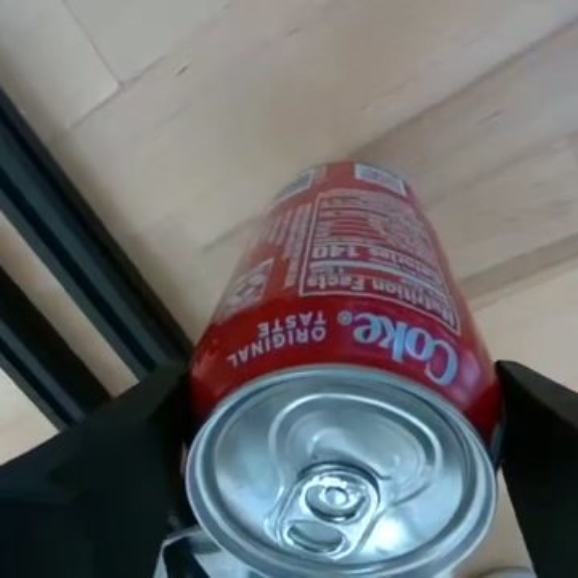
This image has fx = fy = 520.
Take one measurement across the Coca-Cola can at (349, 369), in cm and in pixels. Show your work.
True size ~ 5.1 cm
Endpoints: (191, 369), (492, 369)
Apparent size = 492 - 191 = 301 px
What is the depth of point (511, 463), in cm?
8.7
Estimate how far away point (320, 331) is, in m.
0.081
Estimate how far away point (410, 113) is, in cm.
17.4
